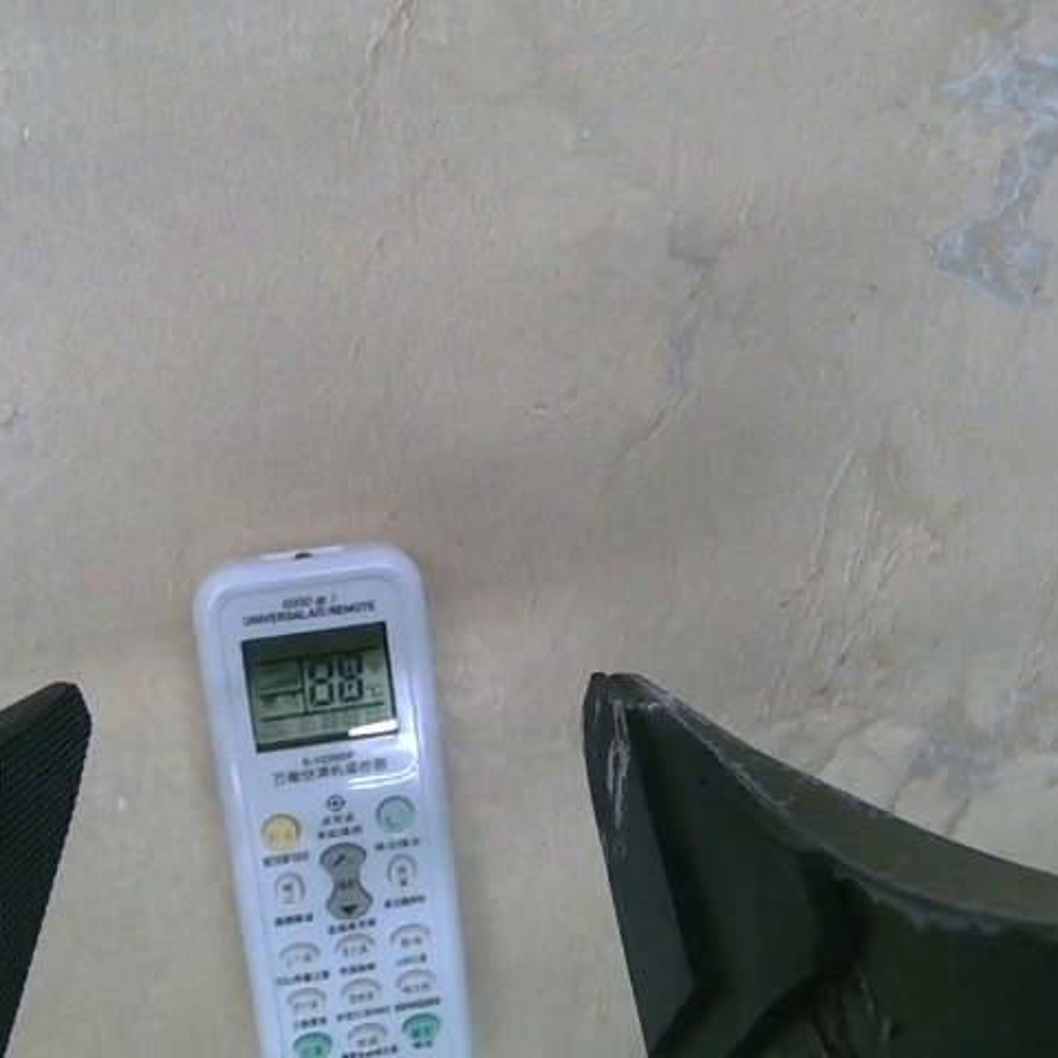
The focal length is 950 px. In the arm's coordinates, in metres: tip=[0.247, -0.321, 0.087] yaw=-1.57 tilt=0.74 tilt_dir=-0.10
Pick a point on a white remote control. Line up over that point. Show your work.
White remote control: at (309, 616)
Going straight down, the gripper lands at: (333, 626)
Gap right in the picture: about -0.005 m
Gap up in the picture: about 0.002 m
Picture right, in the arm's axes = (cos(yaw), sin(yaw)) = (cos(-1.57), sin(-1.57)) = (0.001, -1.000)
Picture up, in the arm's axes = (-sin(yaw), cos(yaw)) = (1.000, 0.001)
Move = gap right * picture right + gap up * picture up = -0.005 * (0.001, -1.000) + 0.002 * (1.000, 0.001) = (0.002, 0.005) m
Goal = tip + move = (0.247, -0.321) + (0.002, 0.005) = (0.249, -0.316) m
Length of the move = sqrt(0.002^2 + 0.005^2) = 0.005 m
Already lined up (within 0.02 m)? 0.005 < 0.02, so yes
